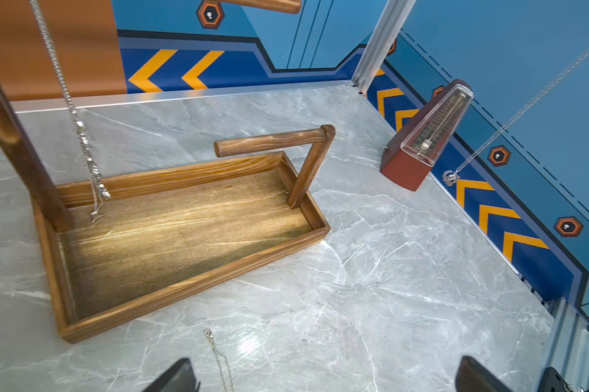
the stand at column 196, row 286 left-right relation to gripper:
left
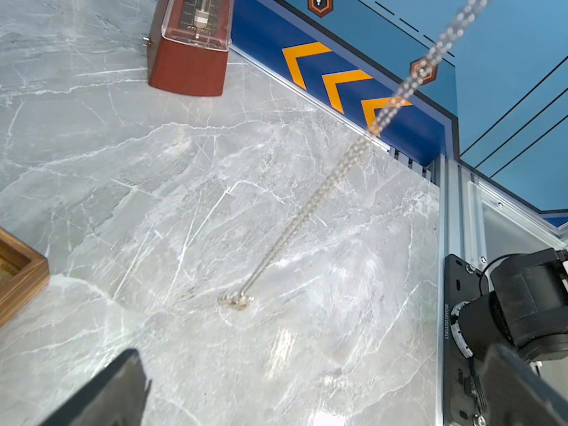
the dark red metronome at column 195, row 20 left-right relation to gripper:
left
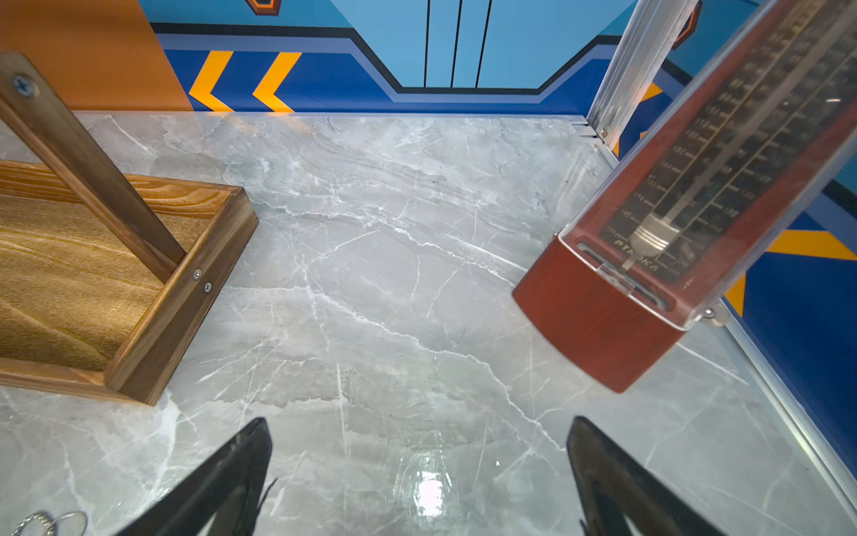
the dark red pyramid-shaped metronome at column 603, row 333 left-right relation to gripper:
right
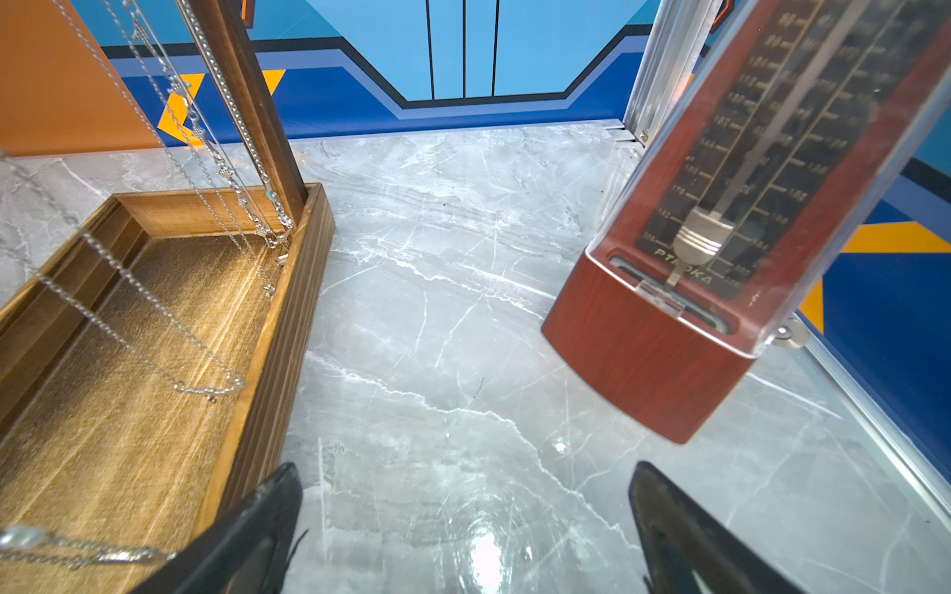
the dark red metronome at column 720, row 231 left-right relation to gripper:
right
